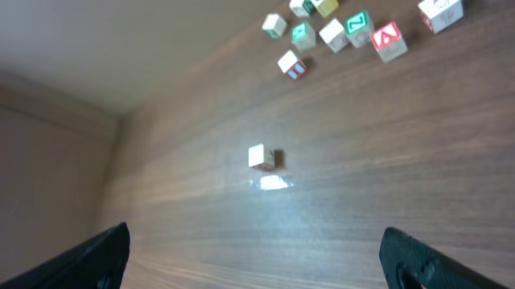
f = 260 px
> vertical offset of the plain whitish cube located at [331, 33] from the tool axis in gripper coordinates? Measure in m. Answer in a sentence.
In the gripper's own frame, the vertical correction needed to align with the plain whitish cube located at [331, 33] is 0.061 m up.
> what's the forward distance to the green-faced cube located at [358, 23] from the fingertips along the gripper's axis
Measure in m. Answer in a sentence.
The approach depth from the fingertips to the green-faced cube located at [358, 23] is about 0.321 m.
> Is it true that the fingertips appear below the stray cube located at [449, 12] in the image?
Yes.
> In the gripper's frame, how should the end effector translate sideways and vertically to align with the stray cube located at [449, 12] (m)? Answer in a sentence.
The alignment correction needed for the stray cube located at [449, 12] in the gripper's own frame is 0.214 m right and 0.085 m up.
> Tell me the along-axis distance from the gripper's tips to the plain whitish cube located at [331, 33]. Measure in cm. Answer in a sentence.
The approach-axis offset between the TCP and the plain whitish cube located at [331, 33] is 34.5 cm.
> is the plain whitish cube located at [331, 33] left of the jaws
No.
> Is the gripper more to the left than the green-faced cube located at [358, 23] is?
Yes.
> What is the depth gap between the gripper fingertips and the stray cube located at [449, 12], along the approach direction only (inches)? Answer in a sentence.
Along where the gripper points, the separation between its tips and the stray cube located at [449, 12] is 9.9 in.
